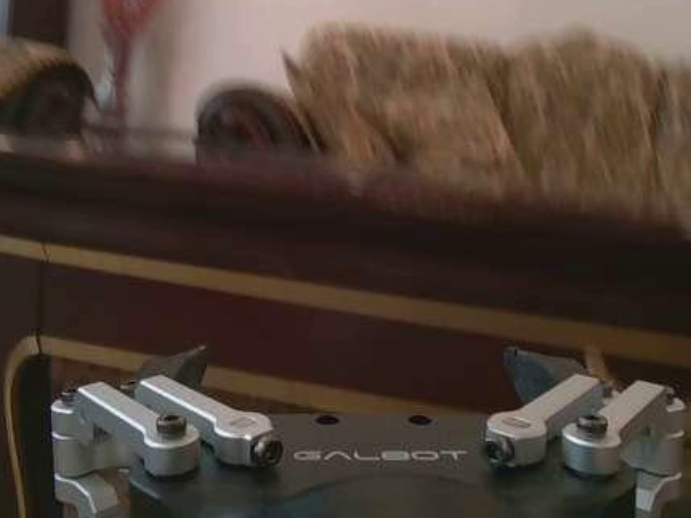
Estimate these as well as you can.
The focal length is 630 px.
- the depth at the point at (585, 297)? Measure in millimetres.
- ~463mm.
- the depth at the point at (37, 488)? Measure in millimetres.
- ~626mm.
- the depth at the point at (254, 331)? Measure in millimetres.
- ~516mm.
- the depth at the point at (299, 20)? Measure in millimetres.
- ~2290mm.
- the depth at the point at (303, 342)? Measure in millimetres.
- ~510mm.
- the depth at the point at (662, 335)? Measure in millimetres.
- ~462mm.
